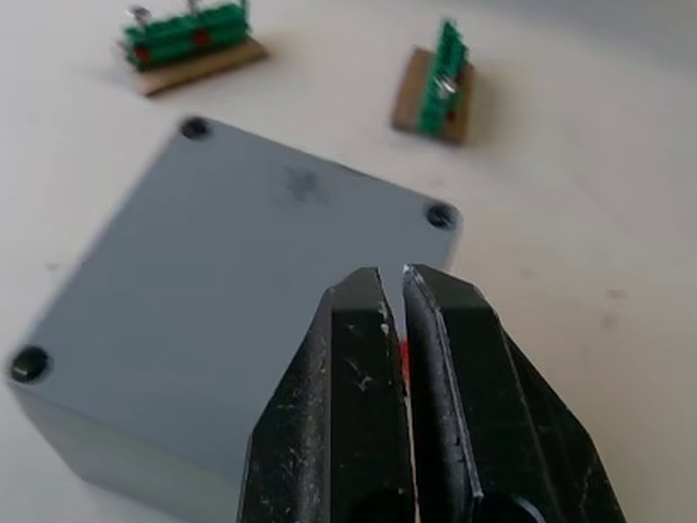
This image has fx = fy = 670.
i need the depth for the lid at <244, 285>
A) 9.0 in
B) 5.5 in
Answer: B) 5.5 in
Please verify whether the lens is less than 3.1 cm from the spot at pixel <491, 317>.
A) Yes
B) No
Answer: B) No
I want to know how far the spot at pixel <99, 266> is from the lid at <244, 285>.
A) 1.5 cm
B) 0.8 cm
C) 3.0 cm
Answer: C) 3.0 cm
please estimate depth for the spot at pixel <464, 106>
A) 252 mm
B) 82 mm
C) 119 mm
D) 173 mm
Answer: A) 252 mm
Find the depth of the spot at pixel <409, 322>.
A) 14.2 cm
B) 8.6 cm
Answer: B) 8.6 cm
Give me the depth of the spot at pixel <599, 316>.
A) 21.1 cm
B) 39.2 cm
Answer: A) 21.1 cm
